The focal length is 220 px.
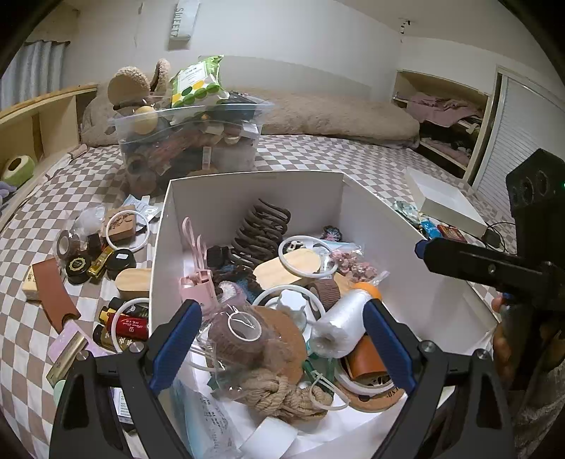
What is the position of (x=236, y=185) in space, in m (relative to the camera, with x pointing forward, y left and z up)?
(0.281, 0.059, 0.077)

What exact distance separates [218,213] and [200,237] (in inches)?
1.66

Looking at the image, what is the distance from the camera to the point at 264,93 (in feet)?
3.031

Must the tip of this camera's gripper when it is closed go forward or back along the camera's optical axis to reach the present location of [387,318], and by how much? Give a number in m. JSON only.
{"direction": "back", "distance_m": 0.047}

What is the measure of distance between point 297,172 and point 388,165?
752 millimetres

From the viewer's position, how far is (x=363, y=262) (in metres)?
0.271

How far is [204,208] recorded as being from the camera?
283 mm

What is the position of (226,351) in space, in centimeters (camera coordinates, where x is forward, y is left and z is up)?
(15.0, 4.2, -8.5)

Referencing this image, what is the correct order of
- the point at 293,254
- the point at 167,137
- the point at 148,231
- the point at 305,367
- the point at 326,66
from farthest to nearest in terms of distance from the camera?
the point at 326,66
the point at 167,137
the point at 148,231
the point at 293,254
the point at 305,367

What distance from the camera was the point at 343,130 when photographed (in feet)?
3.230

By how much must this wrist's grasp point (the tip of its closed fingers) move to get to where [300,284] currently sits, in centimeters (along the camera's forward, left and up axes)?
(13.0, -2.4, -1.7)

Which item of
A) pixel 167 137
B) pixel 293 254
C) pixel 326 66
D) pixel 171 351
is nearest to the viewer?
pixel 171 351

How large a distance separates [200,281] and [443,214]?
2.108 feet

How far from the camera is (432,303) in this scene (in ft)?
0.646

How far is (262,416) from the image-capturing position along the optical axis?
15.3cm

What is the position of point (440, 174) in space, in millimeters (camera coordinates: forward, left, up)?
(930, -897, 383)

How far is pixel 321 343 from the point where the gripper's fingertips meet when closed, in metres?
0.086

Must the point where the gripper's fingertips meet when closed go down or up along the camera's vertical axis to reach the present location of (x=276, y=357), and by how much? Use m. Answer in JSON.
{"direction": "down", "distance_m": 0.068}

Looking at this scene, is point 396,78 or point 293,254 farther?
point 396,78

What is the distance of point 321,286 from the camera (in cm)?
23.6

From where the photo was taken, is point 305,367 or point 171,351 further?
point 305,367

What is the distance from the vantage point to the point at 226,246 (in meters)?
0.296

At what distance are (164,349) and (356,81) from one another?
5.521 feet

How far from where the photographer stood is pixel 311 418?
13.5 cm

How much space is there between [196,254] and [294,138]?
0.836 m

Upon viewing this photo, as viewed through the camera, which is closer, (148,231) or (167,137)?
(148,231)

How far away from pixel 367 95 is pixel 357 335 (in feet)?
5.486
